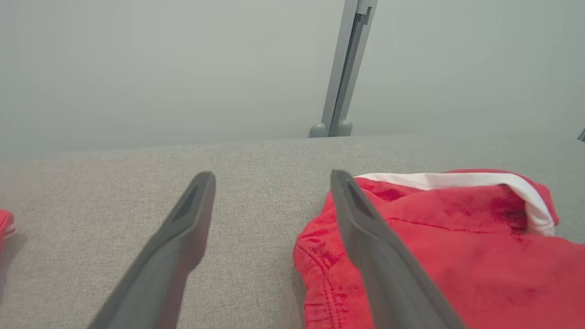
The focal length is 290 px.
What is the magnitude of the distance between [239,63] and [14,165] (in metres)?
0.400

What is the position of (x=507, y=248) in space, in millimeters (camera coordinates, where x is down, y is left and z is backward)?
(65, -167, -232)

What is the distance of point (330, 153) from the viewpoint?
38.5 centimetres

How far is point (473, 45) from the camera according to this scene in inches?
28.41

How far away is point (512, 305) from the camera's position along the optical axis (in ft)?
0.643

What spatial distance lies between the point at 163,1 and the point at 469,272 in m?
0.561

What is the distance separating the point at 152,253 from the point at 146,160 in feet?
0.960

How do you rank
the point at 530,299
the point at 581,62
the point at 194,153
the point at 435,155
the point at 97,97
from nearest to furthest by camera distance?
the point at 530,299 < the point at 194,153 < the point at 435,155 < the point at 97,97 < the point at 581,62

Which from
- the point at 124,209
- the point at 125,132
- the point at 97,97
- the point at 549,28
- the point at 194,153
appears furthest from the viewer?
the point at 549,28

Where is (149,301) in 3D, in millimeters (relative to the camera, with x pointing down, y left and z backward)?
(30, 31, -63)

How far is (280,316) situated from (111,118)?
1.798 ft

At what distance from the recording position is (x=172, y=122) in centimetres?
61.0

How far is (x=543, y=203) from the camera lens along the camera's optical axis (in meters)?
0.251

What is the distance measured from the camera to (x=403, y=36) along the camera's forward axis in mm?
658

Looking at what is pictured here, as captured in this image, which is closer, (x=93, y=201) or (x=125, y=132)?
(x=93, y=201)

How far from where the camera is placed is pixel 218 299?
0.201 m

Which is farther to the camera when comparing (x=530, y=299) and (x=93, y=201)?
(x=93, y=201)

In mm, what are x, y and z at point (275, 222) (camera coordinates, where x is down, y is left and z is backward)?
(52, 15, -263)

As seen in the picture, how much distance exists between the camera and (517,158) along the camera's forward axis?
1.427ft

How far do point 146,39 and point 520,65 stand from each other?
0.925m

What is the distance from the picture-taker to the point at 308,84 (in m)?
0.653

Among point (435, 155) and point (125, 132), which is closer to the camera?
point (435, 155)

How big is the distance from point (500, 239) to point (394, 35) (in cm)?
54.4
